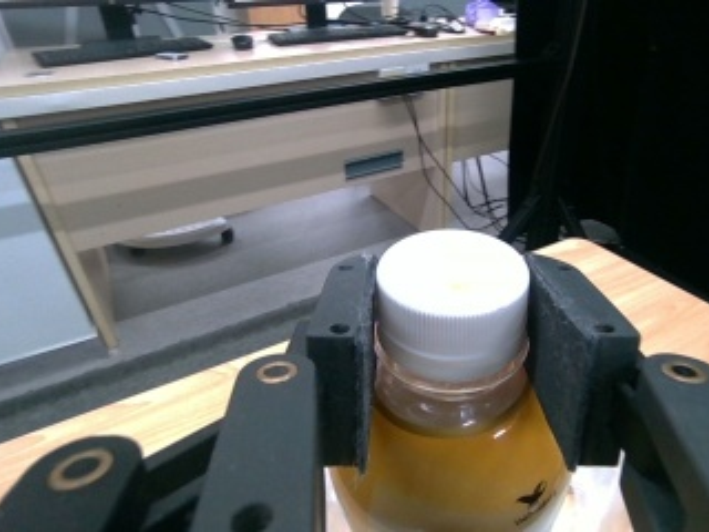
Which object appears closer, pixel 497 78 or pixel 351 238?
pixel 497 78

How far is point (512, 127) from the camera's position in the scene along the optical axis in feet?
4.512

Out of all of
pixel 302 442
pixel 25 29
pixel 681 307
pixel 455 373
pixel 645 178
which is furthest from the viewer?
pixel 25 29

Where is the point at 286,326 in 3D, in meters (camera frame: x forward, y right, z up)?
(1.513, -0.204, -0.188)

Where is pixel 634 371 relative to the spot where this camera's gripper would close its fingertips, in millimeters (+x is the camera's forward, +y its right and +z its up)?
(-46, 20, -8)

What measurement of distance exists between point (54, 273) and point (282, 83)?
0.775 m

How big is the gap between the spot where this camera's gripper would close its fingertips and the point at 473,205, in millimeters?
1861

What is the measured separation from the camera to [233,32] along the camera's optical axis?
1.687m

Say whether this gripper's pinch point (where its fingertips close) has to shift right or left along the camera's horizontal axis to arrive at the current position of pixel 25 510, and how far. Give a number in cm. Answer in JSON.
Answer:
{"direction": "left", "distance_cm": 5.3}

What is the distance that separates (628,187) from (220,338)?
4.385 feet

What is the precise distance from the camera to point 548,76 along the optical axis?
4.260 ft

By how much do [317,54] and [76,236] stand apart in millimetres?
802

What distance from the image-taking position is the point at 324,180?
60.23 inches

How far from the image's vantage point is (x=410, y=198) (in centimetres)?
192.6

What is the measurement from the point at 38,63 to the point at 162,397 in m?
1.232

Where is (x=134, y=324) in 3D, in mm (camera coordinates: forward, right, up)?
(1588, -691, -186)

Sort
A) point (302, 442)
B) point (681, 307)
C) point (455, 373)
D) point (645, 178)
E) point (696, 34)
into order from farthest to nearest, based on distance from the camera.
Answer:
point (645, 178), point (696, 34), point (681, 307), point (455, 373), point (302, 442)

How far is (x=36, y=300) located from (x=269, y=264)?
71.3cm

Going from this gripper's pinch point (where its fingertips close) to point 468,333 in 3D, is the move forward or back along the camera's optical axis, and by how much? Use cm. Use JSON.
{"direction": "back", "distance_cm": 3.6}

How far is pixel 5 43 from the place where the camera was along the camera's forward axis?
1.525m

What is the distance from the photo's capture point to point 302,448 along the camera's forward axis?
0.178 ft

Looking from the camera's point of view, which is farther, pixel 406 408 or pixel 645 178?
pixel 645 178

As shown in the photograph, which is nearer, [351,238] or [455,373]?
[455,373]

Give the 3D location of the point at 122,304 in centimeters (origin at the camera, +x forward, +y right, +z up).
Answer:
(168.6, -77.0, -13.0)

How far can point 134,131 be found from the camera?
944 mm

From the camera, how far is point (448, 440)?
0.262ft

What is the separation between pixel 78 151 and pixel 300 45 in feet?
2.164
